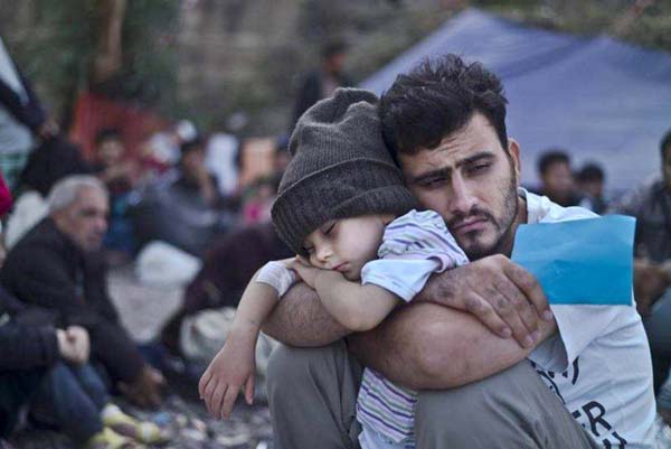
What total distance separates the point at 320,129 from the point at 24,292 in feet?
8.98

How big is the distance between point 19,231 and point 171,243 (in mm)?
2371

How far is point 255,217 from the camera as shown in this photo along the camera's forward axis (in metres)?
9.23

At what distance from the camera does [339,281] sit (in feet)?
8.60

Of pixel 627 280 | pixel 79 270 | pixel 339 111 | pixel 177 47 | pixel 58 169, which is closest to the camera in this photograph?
pixel 627 280

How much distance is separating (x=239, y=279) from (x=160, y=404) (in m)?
1.11

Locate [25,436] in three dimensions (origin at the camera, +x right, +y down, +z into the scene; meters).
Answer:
(-1.44, 0.98, 4.66)

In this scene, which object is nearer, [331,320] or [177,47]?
[331,320]

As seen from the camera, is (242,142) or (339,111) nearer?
(339,111)

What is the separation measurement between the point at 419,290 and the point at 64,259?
316 centimetres

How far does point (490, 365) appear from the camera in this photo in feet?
8.13

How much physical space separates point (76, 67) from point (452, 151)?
765 centimetres

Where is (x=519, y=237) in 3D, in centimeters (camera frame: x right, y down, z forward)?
(47, 3, 259)

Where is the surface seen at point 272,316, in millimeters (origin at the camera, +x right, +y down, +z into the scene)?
(-181, 263, 2879)

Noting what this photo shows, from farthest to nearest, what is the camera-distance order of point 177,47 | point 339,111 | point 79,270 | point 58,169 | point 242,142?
1. point 242,142
2. point 177,47
3. point 58,169
4. point 79,270
5. point 339,111

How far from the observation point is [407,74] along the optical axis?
293cm

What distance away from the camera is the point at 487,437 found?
7.93ft

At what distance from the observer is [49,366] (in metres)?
4.43

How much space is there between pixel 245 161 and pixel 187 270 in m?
3.53

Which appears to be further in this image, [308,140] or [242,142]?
[242,142]

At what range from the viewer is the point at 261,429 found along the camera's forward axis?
495cm

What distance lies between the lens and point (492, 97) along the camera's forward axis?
9.43ft

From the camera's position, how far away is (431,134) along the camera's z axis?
2.79 m
